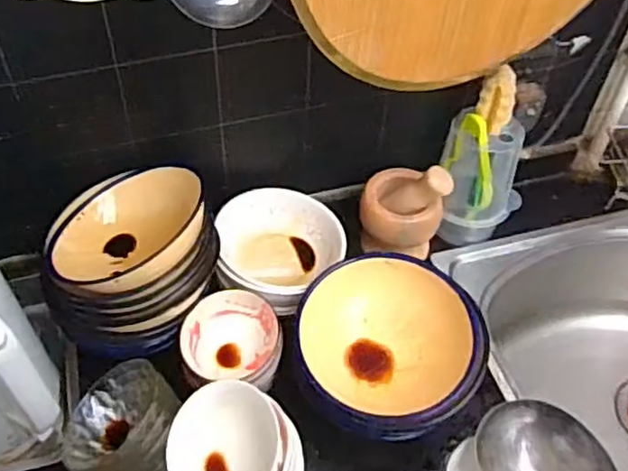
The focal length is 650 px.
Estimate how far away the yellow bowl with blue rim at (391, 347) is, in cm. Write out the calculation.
Endpoints: (293, 347), (489, 347)
True size ~ 21.6 cm
Apparent size = 489 - 293 = 196 px
Depth = focal length * true size / apparent size = 650 * 21.6 / 196 = 71.6 cm
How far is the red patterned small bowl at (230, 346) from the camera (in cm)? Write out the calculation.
Endpoints: (178, 341), (283, 341)
True size ~ 12.0 cm
Apparent size = 283 - 178 = 105 px
Depth = focal length * true size / apparent size = 650 * 12.0 / 105 = 74.3 cm
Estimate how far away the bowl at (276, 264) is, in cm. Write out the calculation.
Endpoints: (219, 252), (346, 252)
True size ~ 16.4 cm
Apparent size = 346 - 219 = 127 px
Depth = focal length * true size / apparent size = 650 * 16.4 / 127 = 83.9 cm
